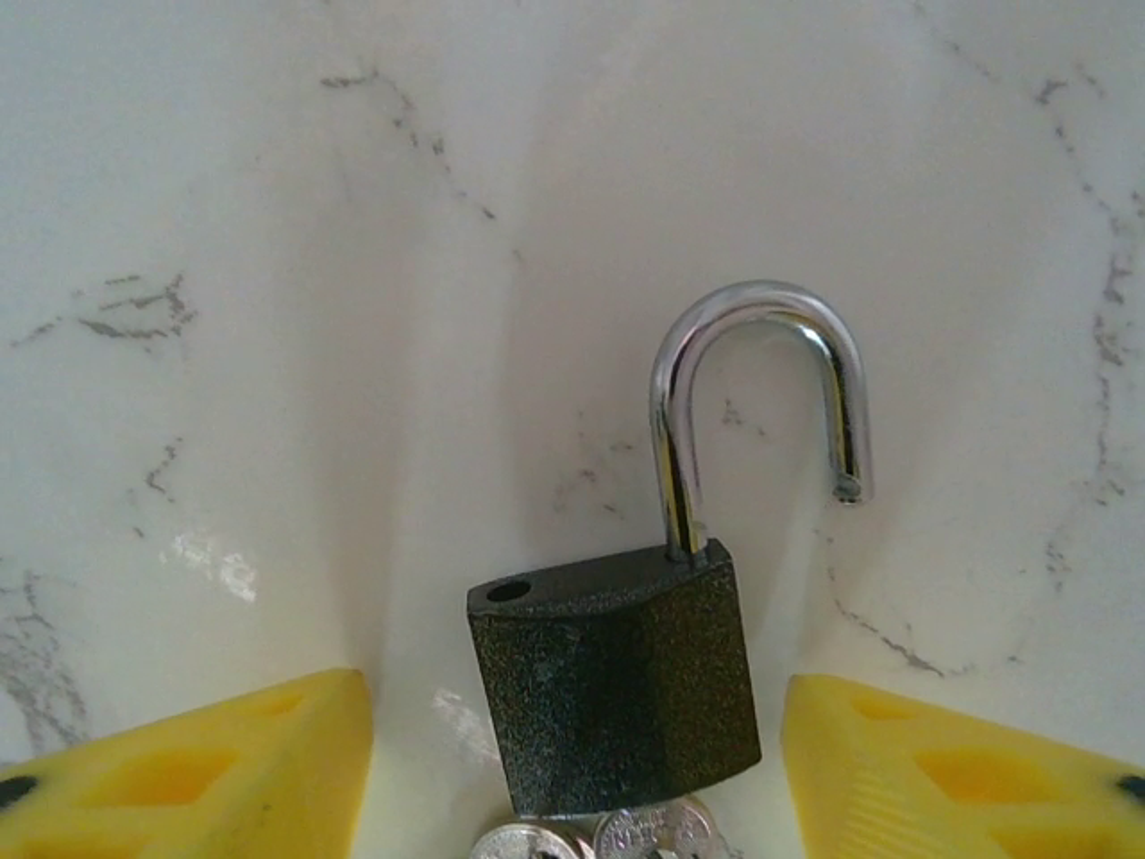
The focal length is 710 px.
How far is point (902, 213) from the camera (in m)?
0.08
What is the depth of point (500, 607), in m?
0.08
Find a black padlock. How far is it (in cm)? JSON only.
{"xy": [610, 657], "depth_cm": 8.0}
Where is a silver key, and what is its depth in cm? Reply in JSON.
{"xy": [673, 831], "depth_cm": 9.7}
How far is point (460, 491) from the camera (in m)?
0.09
